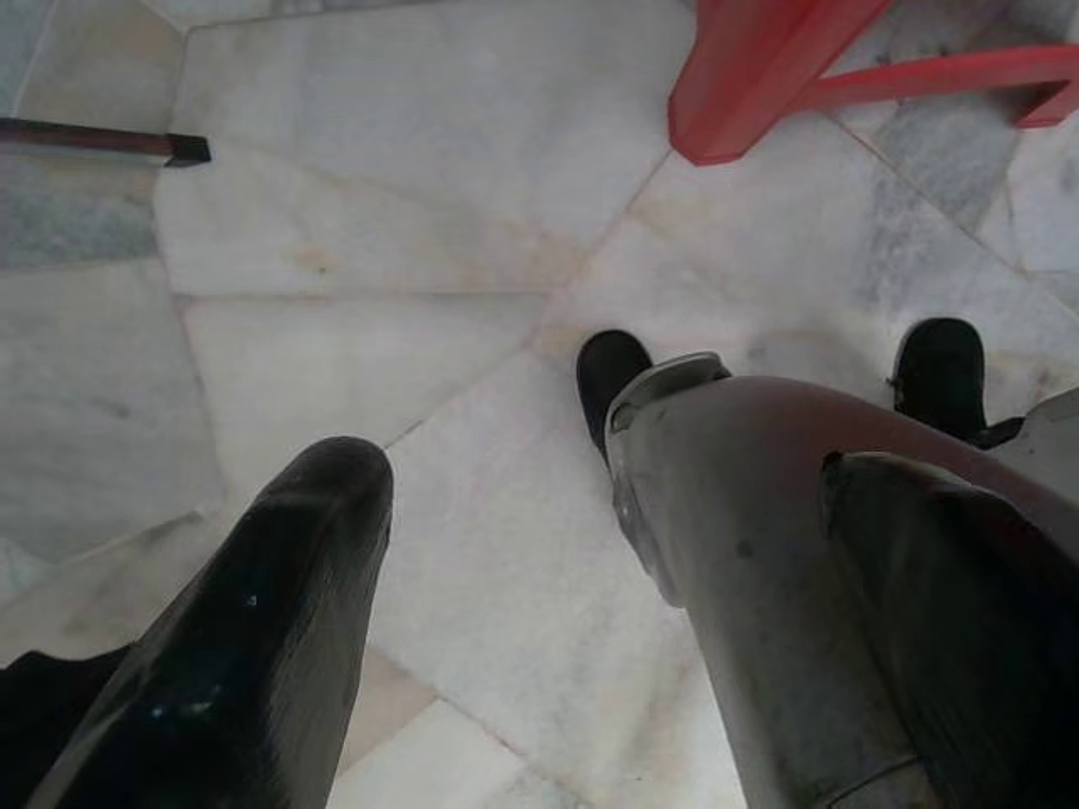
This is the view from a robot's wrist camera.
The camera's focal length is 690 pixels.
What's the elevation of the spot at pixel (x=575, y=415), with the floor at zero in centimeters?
0.0 cm
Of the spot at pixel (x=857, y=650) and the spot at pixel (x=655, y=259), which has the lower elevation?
The spot at pixel (x=655, y=259)
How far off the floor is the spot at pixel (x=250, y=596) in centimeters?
55.9 cm
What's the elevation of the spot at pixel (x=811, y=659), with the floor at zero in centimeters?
52.1 cm
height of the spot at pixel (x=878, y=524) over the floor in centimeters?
53.2 cm
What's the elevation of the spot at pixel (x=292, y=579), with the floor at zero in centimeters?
55.6 cm
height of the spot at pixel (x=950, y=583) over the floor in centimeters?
54.7 cm
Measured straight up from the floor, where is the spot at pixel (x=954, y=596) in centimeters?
54.7 cm
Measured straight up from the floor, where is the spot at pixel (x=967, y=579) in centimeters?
54.9 cm
